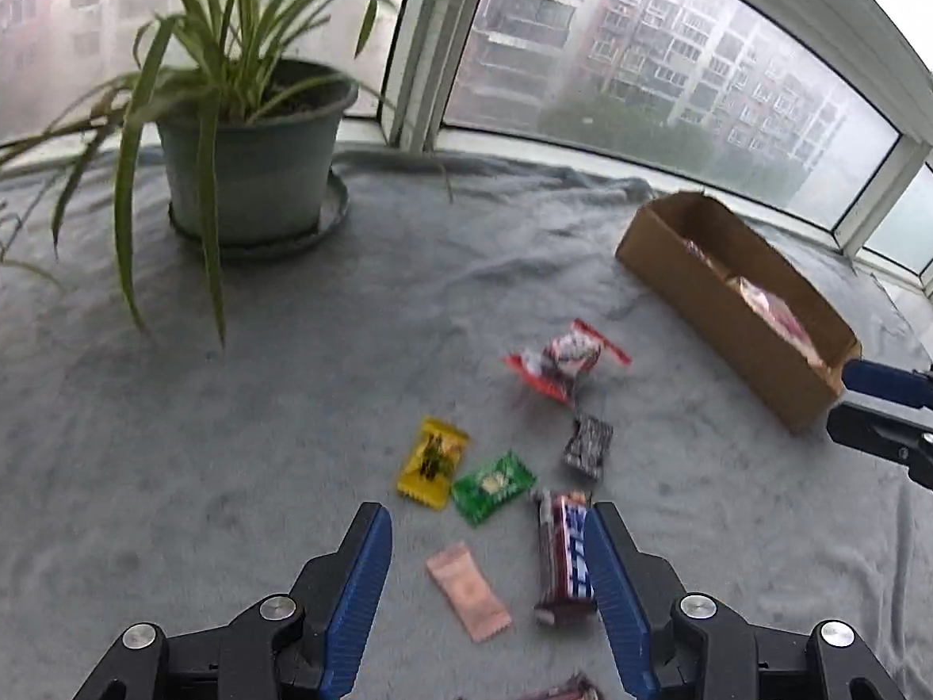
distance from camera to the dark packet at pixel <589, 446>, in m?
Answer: Its depth is about 0.291 meters.
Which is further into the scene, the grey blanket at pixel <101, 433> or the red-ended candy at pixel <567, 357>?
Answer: The more distant is the red-ended candy.
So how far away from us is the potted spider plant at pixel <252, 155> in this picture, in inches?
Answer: Maybe 9.6 inches.
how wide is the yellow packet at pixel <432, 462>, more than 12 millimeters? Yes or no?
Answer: yes
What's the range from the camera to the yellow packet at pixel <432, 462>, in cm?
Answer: It's about 25.5 centimeters away.
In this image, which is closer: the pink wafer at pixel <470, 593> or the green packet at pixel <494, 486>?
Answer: The pink wafer, I think.
